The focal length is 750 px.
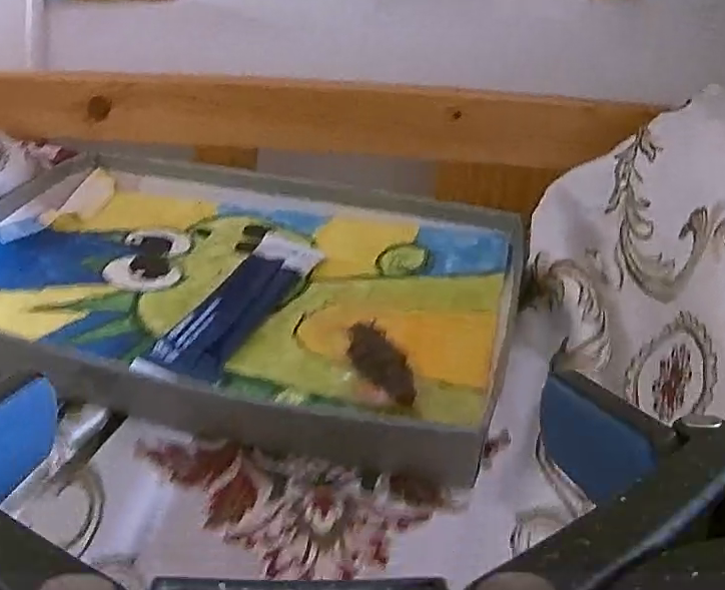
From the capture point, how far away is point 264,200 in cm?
56.5

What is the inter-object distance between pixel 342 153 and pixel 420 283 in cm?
13.6

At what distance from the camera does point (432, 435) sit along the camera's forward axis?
1.035ft

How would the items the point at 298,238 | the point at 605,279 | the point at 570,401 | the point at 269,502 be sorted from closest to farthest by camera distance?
the point at 570,401 → the point at 269,502 → the point at 605,279 → the point at 298,238

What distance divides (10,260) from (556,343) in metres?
0.36

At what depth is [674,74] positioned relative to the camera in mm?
596

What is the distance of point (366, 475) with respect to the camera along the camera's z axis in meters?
0.33

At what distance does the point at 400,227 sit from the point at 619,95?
9.43 inches

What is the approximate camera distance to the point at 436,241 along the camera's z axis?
20.92 inches

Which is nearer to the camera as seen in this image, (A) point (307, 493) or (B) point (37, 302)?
(A) point (307, 493)

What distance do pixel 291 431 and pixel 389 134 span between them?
0.975ft

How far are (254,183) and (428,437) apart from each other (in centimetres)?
31.0

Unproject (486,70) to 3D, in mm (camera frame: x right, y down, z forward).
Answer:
(106, -186, 607)

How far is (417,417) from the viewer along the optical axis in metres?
0.36

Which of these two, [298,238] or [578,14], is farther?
[578,14]

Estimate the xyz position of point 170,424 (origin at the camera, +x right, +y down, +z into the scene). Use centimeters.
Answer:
(-9.2, 6.4, 35.2)

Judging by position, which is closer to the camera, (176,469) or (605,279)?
(176,469)

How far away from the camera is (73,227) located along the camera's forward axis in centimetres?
53.2

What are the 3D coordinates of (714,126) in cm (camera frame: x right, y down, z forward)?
(22.3, -9.9, 42.6)

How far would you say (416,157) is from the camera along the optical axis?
566mm

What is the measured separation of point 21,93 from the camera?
22.20 inches

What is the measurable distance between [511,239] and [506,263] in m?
0.02

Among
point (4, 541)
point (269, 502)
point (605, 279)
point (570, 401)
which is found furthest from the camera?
point (605, 279)
